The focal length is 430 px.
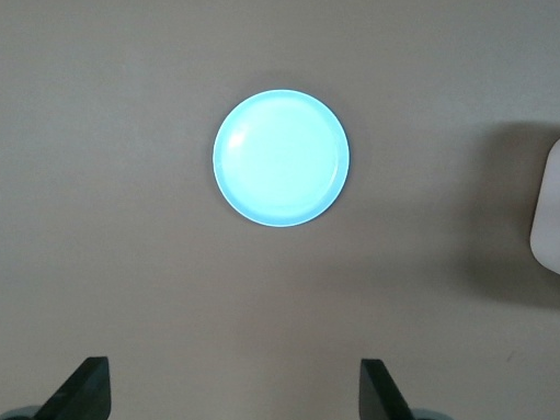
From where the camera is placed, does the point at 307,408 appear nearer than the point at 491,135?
No

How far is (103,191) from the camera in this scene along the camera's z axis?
0.603 metres

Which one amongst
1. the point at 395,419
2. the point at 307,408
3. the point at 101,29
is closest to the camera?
the point at 395,419

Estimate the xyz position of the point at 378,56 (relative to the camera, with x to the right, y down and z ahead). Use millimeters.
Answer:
(133, -207, 584)

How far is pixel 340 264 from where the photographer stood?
61.8 cm

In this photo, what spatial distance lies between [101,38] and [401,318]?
58.3 centimetres

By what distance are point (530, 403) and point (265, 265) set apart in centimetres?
45.2

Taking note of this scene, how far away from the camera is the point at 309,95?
0.571 m

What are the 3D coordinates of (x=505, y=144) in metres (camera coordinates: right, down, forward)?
(0.311, -0.090, 0.599)

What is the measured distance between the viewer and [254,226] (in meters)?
0.610

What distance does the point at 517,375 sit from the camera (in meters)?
0.639

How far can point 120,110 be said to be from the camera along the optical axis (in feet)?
1.934

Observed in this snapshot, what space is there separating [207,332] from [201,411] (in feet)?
0.428

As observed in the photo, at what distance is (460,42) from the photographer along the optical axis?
0.582 meters

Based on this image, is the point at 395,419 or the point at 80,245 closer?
the point at 395,419

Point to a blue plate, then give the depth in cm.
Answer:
(282, 158), 59.2 cm

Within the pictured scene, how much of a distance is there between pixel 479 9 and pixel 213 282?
52.1cm

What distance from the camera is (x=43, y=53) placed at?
1.901ft
